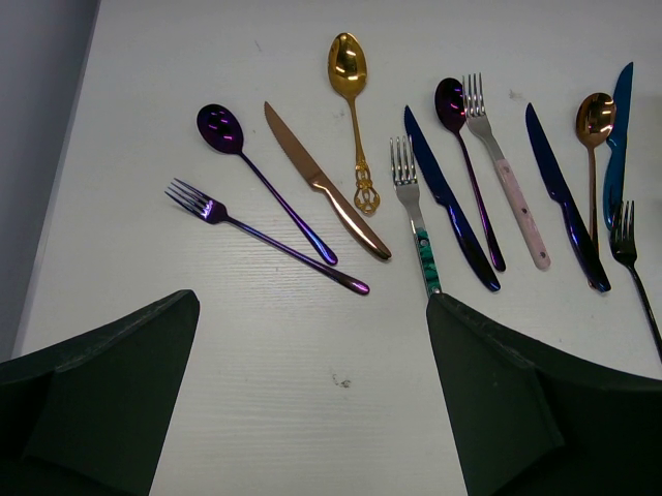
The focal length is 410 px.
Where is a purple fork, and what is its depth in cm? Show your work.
Position in the image: (208, 209)
Edge pixels: (168, 187), (359, 294)
Span in pixels = sqrt((359 - 168)^2 + (294 - 187)^2) = 219 px
Physical span ≈ 21.7 cm
Depth = focal length * physical span / span in pixels = 410 * 21.7 / 219 = 40.6 cm
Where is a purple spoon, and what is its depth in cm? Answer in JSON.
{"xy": [219, 128], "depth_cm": 40.1}
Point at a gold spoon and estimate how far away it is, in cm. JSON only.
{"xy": [348, 69], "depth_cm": 42.3}
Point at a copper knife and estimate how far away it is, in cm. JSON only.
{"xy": [306, 165], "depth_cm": 40.8}
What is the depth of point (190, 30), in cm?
46.4
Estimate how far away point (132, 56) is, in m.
0.453
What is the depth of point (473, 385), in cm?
10.5
